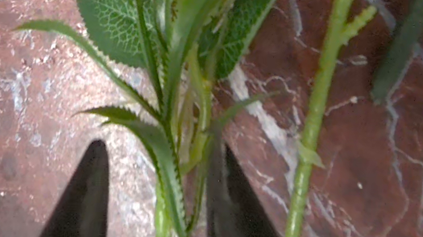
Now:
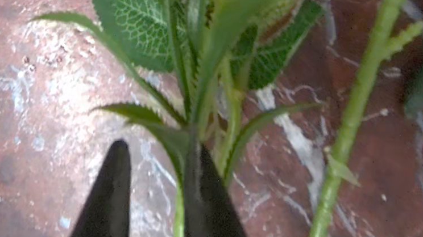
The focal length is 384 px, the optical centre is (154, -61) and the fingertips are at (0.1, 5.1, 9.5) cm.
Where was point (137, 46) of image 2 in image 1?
[118, 44]
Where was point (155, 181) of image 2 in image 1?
[141, 173]
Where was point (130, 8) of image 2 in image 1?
[111, 10]
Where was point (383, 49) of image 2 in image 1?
[339, 35]
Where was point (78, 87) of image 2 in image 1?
[69, 85]
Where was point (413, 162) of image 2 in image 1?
[386, 149]
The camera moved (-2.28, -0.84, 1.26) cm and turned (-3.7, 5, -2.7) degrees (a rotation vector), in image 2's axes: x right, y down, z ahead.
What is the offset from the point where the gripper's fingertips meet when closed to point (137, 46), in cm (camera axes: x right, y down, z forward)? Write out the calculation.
Match in image 1: (118, 44)
Lens distortion: small
With the camera's turn undone = (118, 44) rotated by (3.7, -5, 2.7) degrees = (80, 16)
Shift in x = 80 - 137 = -57 px
Pixels from centre = 80 - 154 = -74 px
Depth = (focal length · move right - pixels from centre · move ahead) / shift = (384 · (-2.28) - (-74) · 1.26) / (-57) = (-875.52 - (-93.24)) / (-57) = -782.28 / (-57) = 13.7 cm
Right of the camera ≈ -0.6 cm
Down from the camera ≈ 3.6 cm
From the fingertips = (right, down, depth) - fingertips = (-0.6, 3.6, 13.7) - (0.1, 5.1, 9.5) = (-0.7, -1.5, 4.2) cm
If I closed now, would that point be between the fingertips? no
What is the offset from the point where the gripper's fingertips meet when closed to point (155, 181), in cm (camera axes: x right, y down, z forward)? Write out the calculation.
Match in image 1: (141, 173)
Lens distortion: small
With the camera's turn undone = (141, 173) rotated by (3.7, -5, 2.7) degrees = (98, 140)
Shift in x = 98 - 155 = -57 px
Pixels from centre = 98 - 154 = -56 px
Depth = (focal length · move right - pixels from centre · move ahead) / shift = (384 · (-2.28) - (-56) · 1.26) / (-57) = (-875.52 - (-70.56)) / (-57) = -804.96 / (-57) = 14.1 cm
Right of the camera ≈ 0.0 cm
Down from the camera ≈ 8.3 cm
From the fingertips = (right, down, depth) - fingertips = (0.0, 8.3, 14.1) - (0.1, 5.1, 9.5) = (-0.1, 3.2, 4.6) cm
If I closed now, would that point be between the fingertips? no
